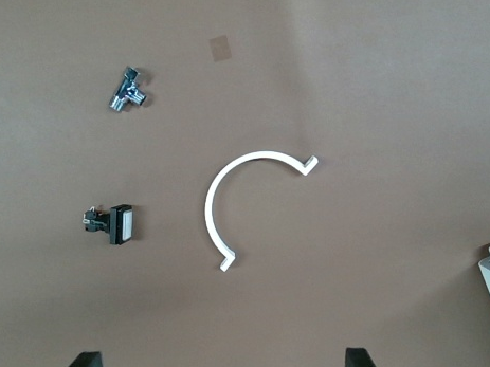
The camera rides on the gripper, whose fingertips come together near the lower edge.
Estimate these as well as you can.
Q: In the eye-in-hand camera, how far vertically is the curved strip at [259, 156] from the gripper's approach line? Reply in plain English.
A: To bring the jaws onto the curved strip at [259, 156] vertically in the wrist view, the gripper should travel 9 centimetres up.
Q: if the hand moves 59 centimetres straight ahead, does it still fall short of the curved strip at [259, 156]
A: No.
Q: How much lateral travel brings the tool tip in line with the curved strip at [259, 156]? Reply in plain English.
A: Centering the tool tip on the curved strip at [259, 156] calls for a sideways translation of 2 centimetres to the right.
